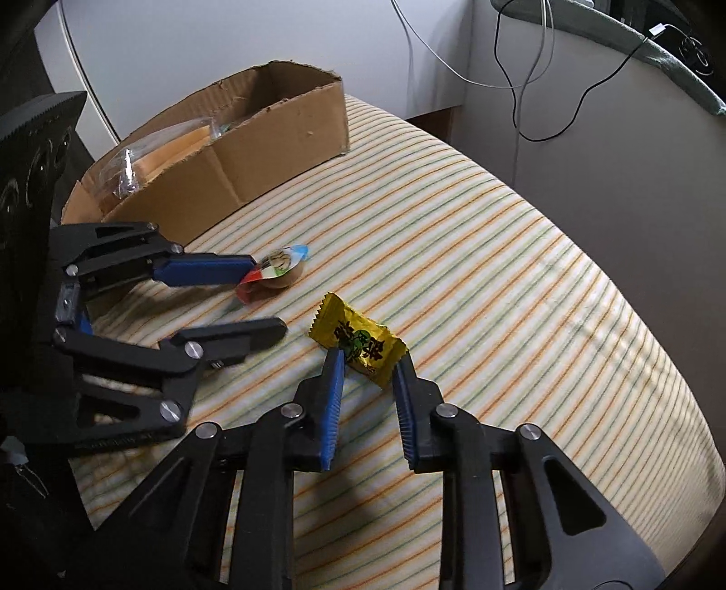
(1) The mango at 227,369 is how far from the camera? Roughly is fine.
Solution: not in the image
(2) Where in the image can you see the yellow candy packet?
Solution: 358,345
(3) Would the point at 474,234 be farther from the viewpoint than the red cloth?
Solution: can't see any red cloth
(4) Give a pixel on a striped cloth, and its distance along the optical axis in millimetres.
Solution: 499,272, 145 mm
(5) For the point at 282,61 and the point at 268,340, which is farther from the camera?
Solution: the point at 282,61
